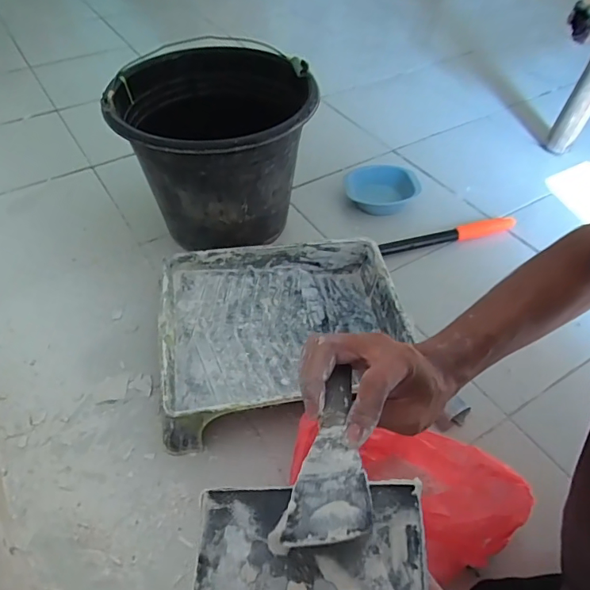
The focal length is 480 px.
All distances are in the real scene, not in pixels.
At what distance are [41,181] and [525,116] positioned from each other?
46.92 inches

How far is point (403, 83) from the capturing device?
1.377 meters

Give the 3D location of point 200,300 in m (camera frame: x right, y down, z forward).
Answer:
(-0.143, 0.008, 0.727)

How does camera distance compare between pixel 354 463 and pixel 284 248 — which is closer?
pixel 354 463

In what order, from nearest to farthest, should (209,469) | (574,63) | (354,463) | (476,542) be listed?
1. (354,463)
2. (476,542)
3. (209,469)
4. (574,63)

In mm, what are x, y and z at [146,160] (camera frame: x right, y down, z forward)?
(-217, -197, 703)

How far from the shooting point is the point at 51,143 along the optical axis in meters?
1.086

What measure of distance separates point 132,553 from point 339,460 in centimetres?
37.9

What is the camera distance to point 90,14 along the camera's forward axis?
1800mm

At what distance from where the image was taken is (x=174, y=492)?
0.584 meters

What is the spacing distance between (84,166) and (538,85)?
3.896ft

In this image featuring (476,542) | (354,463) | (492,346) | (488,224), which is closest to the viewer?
(354,463)

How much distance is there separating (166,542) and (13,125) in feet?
3.510

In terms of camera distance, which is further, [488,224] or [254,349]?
[488,224]

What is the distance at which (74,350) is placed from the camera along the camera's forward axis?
725mm

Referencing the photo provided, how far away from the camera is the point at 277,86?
850 mm

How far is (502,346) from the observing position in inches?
16.66

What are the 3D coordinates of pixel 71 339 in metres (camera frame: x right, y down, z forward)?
(-0.343, 0.069, 0.738)

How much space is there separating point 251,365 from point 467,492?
12.12 inches

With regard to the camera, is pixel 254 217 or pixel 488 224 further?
pixel 488 224

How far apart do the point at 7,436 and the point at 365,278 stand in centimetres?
56.6

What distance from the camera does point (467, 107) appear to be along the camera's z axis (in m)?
1.383

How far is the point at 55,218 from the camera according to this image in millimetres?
934
